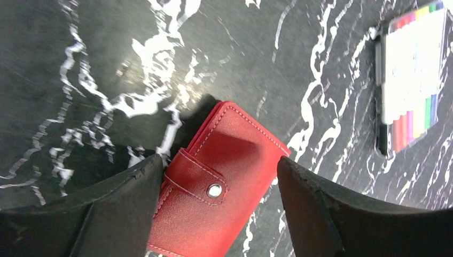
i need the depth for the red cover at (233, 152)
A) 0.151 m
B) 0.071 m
A
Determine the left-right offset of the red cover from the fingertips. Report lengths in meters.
right by 0.010 m
